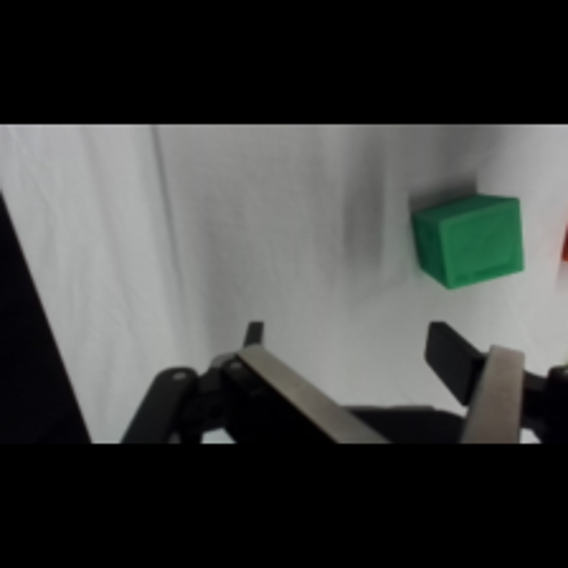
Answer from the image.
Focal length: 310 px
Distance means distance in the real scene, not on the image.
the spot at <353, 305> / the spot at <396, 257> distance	0.059 metres
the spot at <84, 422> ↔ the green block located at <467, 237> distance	0.425 metres
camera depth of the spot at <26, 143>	0.257 metres
